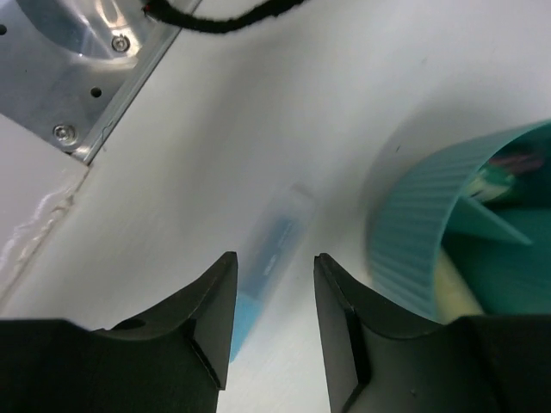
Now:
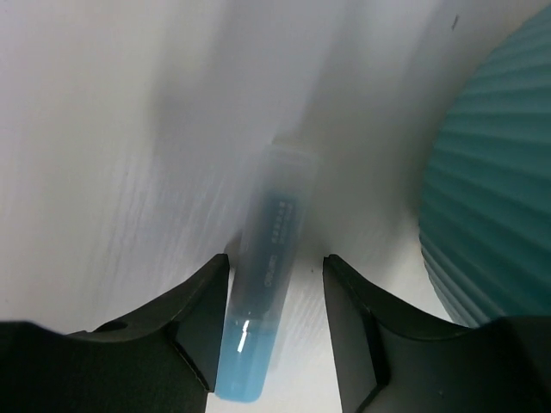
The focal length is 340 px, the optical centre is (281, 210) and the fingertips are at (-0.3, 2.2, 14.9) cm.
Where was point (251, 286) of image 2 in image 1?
[252, 275]
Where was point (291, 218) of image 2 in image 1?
[293, 233]
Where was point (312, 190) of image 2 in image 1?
[310, 217]
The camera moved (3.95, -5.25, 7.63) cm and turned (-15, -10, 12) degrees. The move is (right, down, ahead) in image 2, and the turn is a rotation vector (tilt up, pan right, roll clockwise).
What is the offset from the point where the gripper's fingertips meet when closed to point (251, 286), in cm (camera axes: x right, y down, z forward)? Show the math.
Match in image 1: (252, 275)
Lens distortion: small
Without the rotation = (252, 275) rotated by (15, 10, -12) degrees = (316, 184)
Shift in y = 184 - 286 = -102 px
Pixels from centre = 184 - 210 = -26 px
Depth = (focal length × move down - pixels from centre × move ahead) / shift = (340 × (-5.25) - (-26) × 7.63) / (-102) = (-1785 - (-198.38)) / (-102) = -1586.62 / (-102) = 15.6 cm
Right of the camera = (x - centre x) × depth / focal length = (251 - 281) × 15.6 / 340 = -1.4 cm
Down from the camera = (y - centre y) × depth / focal length = (286 - 210) × 15.6 / 340 = 3.5 cm
Offset = (right, down, depth) - fingertips = (-1.4, 3.5, 15.6) - (-0.3, 2.2, 14.9) = (-1.1, 1.3, 0.7) cm
If I closed now, would that point be between the fingertips? maybe
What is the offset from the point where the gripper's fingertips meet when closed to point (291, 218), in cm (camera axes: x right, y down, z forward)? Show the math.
Match in image 1: (293, 233)
Lens distortion: small
Without the rotation = (293, 233) rotated by (15, 10, -12) degrees = (349, 133)
Shift in y = 133 - 218 = -85 px
Pixels from centre = 133 - 210 = -77 px
Depth = (focal length × move down - pixels from centre × move ahead) / shift = (340 × (-5.25) - (-77) × 7.63) / (-85) = (-1785 - (-587.51)) / (-85) = -1197.49 / (-85) = 14.1 cm
Right of the camera = (x - centre x) × depth / focal length = (291 - 281) × 14.1 / 340 = 0.4 cm
Down from the camera = (y - centre y) × depth / focal length = (218 - 210) × 14.1 / 340 = 0.3 cm
Offset = (right, down, depth) - fingertips = (0.4, 0.3, 14.1) - (-0.3, 2.2, 14.9) = (0.7, -1.9, -0.8) cm
If I closed now, would that point be between the fingertips? no
